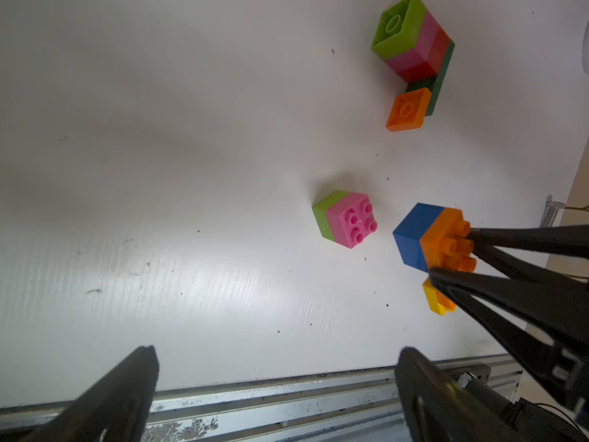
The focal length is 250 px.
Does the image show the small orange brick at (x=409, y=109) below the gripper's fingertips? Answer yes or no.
No
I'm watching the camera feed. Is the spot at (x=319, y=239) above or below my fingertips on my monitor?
Above
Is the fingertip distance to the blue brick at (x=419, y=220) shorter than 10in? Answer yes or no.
Yes
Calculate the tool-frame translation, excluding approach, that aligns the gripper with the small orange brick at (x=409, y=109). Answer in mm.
Right: 126mm and up: 71mm
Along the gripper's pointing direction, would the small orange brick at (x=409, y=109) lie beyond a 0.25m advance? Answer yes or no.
No
